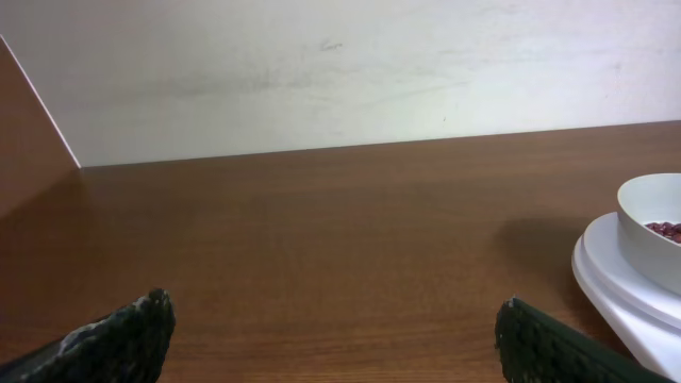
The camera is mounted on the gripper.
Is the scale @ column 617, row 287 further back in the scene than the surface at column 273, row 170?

no

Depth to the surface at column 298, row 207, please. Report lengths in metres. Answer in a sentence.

From the viewpoint of this photo, the surface at column 298, row 207 is 0.463 m away.

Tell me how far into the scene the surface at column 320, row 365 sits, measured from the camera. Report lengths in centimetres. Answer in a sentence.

The camera sees the surface at column 320, row 365 at a depth of 26.6 cm.

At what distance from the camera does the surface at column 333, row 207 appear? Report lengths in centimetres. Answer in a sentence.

The surface at column 333, row 207 sits 45.4 cm from the camera.

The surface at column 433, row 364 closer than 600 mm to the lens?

yes

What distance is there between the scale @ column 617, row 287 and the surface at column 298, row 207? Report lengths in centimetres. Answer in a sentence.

The Euclidean distance from the scale @ column 617, row 287 to the surface at column 298, row 207 measures 34.0 cm.

